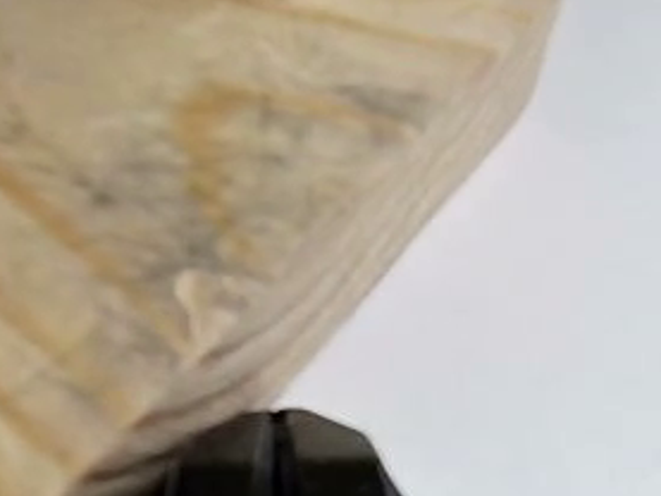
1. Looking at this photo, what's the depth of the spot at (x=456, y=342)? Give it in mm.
114 mm
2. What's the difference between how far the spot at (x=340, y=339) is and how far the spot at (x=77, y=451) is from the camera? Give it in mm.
39 mm
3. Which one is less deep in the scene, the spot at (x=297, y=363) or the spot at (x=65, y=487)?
the spot at (x=65, y=487)
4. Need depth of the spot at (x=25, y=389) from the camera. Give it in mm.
74 mm
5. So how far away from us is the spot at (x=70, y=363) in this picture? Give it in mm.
77 mm
